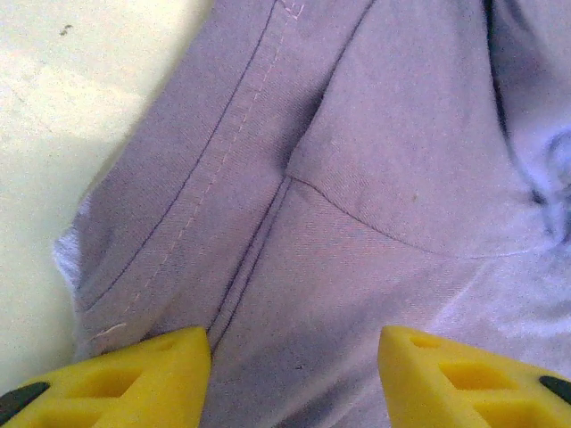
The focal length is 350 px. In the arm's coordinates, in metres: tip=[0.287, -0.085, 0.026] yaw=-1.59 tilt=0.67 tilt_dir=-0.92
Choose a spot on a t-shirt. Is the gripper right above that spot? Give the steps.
T-shirt: pixel (268, 222)
Spot straight below the gripper: (273, 331)
Error right in the image ≈ -0.002 m
Error up in the image ≈ 0.032 m
Image right, in the arm's axes = (cos(yaw), sin(yaw)) = (cos(-1.59), sin(-1.59)) = (-0.019, -1.000)
Image up, in the arm's axes = (-sin(yaw), cos(yaw)) = (1.000, -0.019)
Move = error right · image right + error up · image up = -0.002 · (-0.019, -1.000) + 0.032 · (1.000, -0.019) = (0.032, 0.001) m
Goal = tip + move = (0.287, -0.085) + (0.032, 0.001) = (0.319, -0.084) m
Distance to move = √(0.032² + 0.001²) = 0.032 m
Lined up (within 0.02 m)? 0.032 ≥ 0.02, so no
